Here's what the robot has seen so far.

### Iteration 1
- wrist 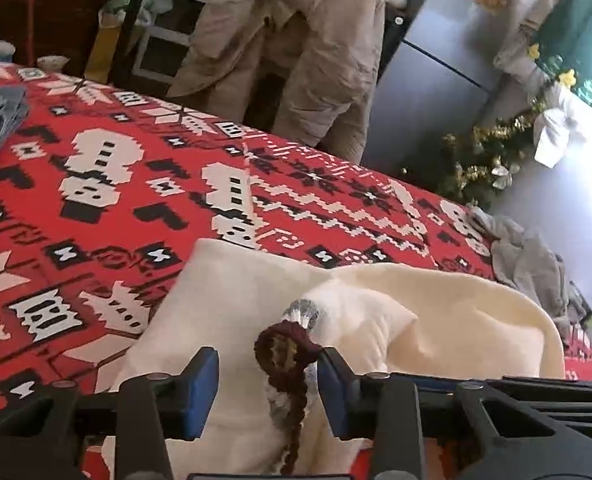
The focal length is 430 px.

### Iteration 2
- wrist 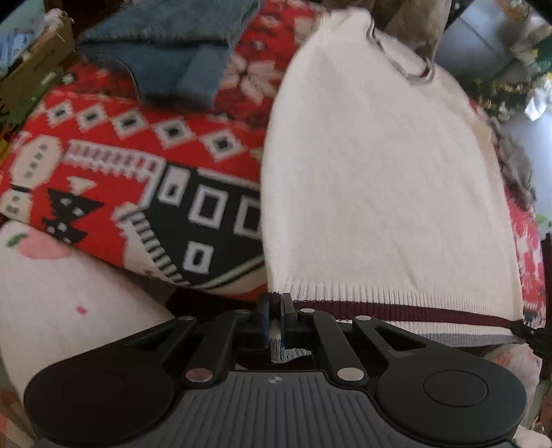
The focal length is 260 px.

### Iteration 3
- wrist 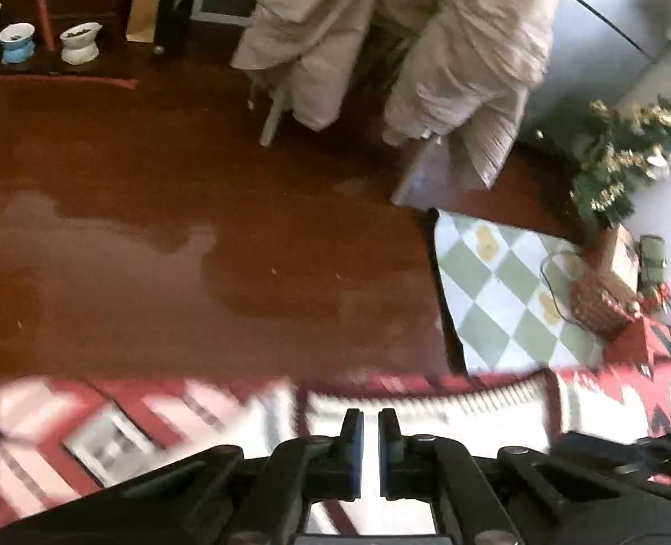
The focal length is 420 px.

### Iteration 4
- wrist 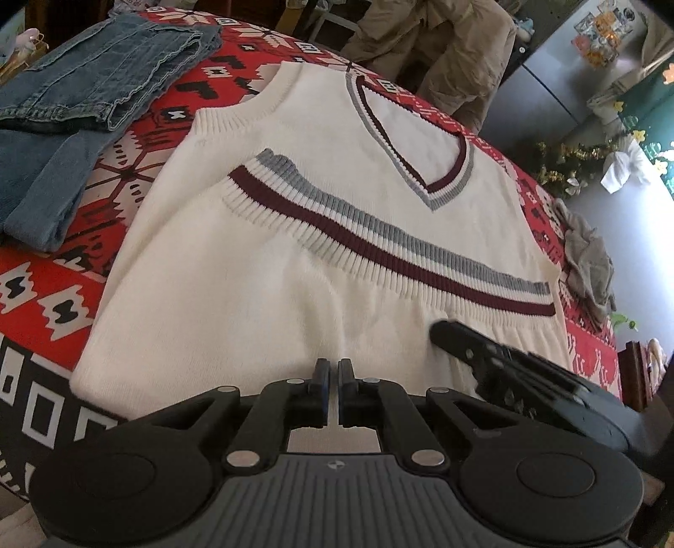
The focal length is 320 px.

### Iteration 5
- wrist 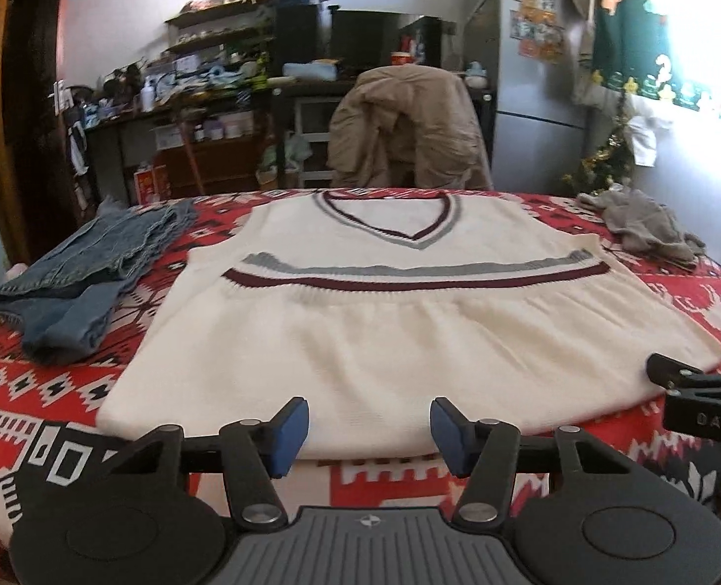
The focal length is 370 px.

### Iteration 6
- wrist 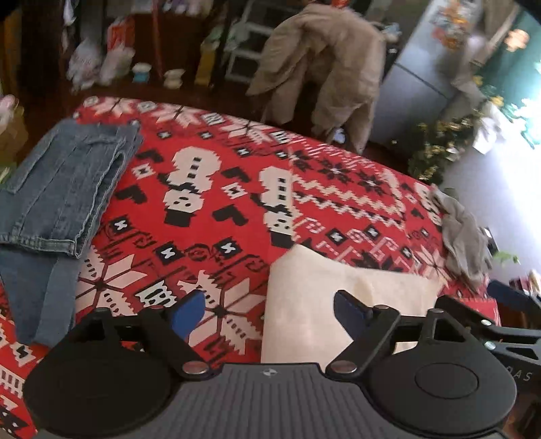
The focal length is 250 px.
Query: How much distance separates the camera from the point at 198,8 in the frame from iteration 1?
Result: ~1.562m.
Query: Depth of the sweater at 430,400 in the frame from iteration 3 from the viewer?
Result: ~0.216m.
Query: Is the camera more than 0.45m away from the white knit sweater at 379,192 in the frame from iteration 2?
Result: No.
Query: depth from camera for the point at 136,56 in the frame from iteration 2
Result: ~0.177m.
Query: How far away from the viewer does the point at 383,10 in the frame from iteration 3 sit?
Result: ~0.632m.
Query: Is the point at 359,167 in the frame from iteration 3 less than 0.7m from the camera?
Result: No.
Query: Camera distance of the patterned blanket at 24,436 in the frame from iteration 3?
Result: ~0.138m.
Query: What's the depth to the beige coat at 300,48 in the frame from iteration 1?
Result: ~1.042m.
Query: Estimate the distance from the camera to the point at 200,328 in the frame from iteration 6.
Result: ~0.228m.
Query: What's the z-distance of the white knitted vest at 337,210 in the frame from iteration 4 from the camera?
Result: ~0.212m.
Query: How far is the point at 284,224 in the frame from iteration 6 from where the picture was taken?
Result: ~0.331m.
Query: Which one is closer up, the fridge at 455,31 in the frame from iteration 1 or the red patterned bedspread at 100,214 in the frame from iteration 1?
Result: The red patterned bedspread.
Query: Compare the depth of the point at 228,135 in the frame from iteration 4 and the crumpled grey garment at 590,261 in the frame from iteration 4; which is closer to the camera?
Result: The point at 228,135 in the frame from iteration 4.
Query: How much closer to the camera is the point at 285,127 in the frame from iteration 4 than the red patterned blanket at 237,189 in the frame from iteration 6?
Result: 0.109m.
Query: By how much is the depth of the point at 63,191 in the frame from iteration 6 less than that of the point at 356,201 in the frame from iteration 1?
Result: 0.283m.
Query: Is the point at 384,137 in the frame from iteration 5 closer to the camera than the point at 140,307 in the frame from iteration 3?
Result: No.
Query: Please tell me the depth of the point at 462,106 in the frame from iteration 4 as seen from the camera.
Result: ~0.904m.
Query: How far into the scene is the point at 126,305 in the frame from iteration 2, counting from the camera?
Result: ~0.148m.
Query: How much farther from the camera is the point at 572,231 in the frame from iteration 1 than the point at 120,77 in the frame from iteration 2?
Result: 1.030m.
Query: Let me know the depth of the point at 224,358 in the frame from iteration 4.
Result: ~0.142m.
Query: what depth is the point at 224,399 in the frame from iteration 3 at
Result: ~0.182m.
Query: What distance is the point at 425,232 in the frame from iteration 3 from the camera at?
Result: ~1.070m.
